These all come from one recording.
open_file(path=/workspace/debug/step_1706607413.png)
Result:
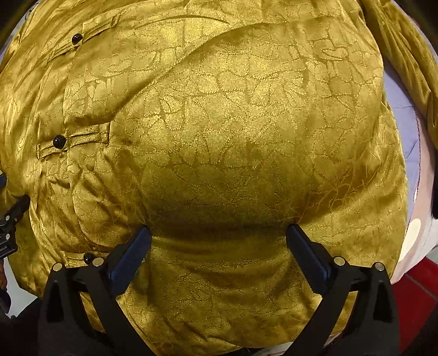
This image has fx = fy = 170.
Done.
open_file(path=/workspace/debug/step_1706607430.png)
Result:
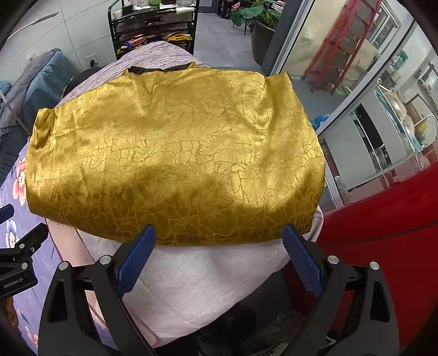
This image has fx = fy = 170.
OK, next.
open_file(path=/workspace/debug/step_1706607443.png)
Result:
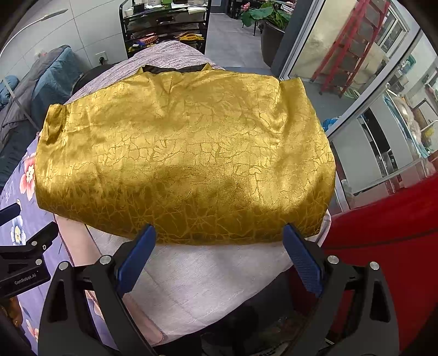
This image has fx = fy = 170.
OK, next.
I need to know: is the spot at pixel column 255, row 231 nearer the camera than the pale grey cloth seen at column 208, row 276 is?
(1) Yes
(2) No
1
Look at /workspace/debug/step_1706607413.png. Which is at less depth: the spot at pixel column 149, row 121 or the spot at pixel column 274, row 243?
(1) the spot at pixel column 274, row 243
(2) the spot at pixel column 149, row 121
2
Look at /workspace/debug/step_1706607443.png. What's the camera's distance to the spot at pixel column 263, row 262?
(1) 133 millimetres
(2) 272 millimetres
2
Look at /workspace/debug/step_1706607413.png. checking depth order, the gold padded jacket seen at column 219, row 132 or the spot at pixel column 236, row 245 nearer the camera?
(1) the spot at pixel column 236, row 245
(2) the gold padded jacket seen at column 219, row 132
2
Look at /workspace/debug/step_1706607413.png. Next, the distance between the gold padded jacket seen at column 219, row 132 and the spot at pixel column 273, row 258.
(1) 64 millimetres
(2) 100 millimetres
2
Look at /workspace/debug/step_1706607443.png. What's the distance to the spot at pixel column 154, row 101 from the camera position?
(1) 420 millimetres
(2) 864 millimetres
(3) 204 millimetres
3
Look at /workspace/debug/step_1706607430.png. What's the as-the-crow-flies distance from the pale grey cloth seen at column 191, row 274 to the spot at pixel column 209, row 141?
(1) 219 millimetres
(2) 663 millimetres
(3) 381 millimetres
1
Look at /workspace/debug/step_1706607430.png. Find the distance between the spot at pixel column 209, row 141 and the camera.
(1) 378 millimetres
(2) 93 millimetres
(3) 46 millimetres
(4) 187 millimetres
4
